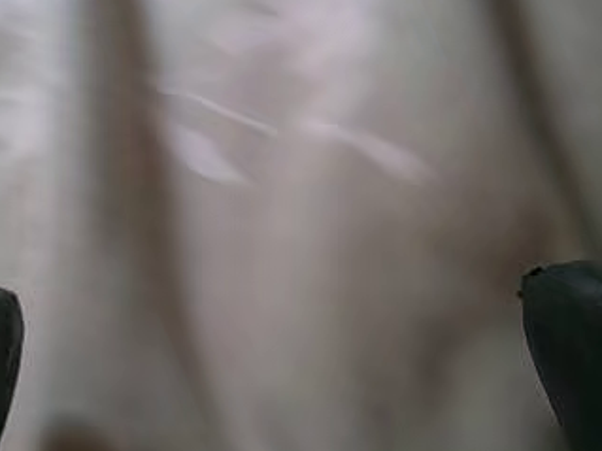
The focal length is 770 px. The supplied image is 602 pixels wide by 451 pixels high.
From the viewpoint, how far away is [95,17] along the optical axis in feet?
0.539

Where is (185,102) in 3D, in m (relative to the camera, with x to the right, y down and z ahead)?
(-0.023, -0.024, 0.147)

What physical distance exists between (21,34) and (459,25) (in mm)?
95

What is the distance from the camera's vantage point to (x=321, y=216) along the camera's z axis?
125 mm

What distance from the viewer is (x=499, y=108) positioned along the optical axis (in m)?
0.129

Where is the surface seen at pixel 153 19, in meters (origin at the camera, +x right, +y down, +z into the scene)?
(-0.032, -0.044, 0.161)

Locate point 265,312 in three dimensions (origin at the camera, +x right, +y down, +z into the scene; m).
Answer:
(-0.006, 0.014, 0.118)

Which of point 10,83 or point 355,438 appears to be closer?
point 355,438

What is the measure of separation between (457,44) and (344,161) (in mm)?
31

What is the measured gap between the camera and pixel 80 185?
0.451ft

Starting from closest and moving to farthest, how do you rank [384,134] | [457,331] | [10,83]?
[457,331]
[384,134]
[10,83]

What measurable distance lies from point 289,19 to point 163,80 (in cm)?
2.8

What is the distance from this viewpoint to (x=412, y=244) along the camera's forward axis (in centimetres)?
11.7

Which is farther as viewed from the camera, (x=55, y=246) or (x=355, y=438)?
(x=55, y=246)

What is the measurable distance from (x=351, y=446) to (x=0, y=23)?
0.126 metres

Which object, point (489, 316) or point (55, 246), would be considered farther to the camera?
point (55, 246)

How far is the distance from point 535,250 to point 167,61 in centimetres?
8.3

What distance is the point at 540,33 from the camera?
0.142 m

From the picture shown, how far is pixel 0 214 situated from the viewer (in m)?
0.138

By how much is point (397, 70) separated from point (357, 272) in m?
0.041

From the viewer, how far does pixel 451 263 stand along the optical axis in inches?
4.49

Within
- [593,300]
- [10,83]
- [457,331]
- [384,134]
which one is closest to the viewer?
[593,300]

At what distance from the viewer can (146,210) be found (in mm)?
132
